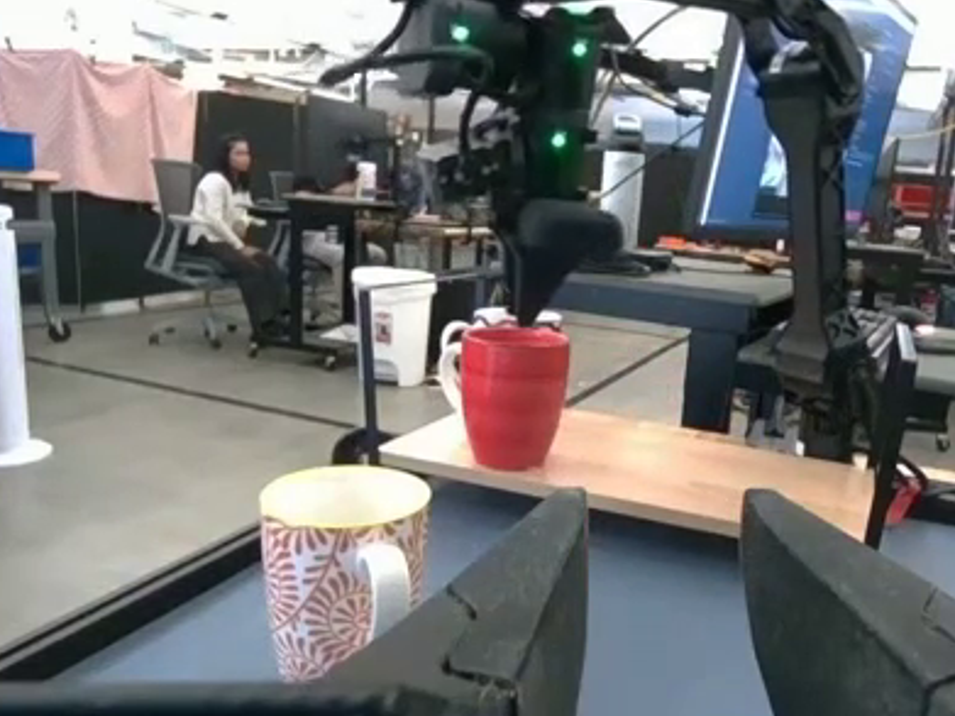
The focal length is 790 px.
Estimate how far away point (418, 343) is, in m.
3.715
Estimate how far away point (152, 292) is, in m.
5.031
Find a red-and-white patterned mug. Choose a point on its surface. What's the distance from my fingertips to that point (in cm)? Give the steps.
Where the fingertips would meet: at (669, 522), depth ≈ 11.0 cm
Red-and-white patterned mug: at (348, 511), depth ≈ 38.5 cm
Ahead = object depth − fingertip depth = 38.5 − 11.0 = 27.5 cm
Right of the fingertips ≈ -13.1 cm
Down from the fingertips ≈ 4.3 cm
Total distance = √(ahead² + right² + down²) = √(27.5² + (-13.1)² + 4.3²) = 30.8 cm
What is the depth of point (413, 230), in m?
4.447
